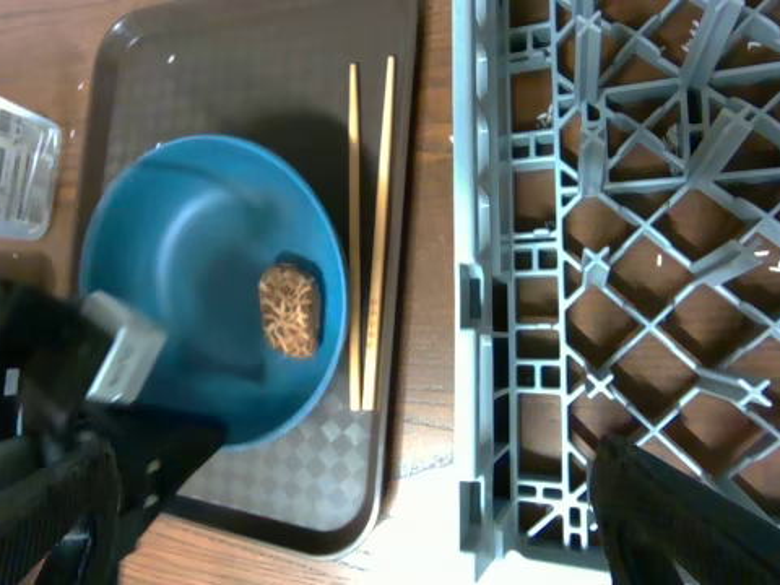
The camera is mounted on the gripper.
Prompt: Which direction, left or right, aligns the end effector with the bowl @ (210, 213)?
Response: I'm going with left.

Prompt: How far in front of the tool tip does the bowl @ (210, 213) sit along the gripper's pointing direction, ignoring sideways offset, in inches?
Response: Roughly 11.9in.

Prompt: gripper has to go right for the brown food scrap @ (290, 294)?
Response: No

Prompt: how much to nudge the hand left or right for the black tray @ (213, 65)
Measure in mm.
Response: 122mm left or so.

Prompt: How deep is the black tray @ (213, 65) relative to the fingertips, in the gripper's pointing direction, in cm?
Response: 39.5cm ahead.

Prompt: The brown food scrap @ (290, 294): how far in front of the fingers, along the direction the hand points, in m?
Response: About 0.237m along the axis.

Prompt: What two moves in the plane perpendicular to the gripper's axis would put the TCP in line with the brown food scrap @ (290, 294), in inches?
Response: It's 1.8in left and 2.9in down.

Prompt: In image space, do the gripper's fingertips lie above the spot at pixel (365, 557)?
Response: Yes.

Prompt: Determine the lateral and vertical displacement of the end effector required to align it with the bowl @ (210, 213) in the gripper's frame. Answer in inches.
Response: You'd move 4.4in left and 1.5in down.

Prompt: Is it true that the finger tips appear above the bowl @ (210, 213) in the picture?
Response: No.

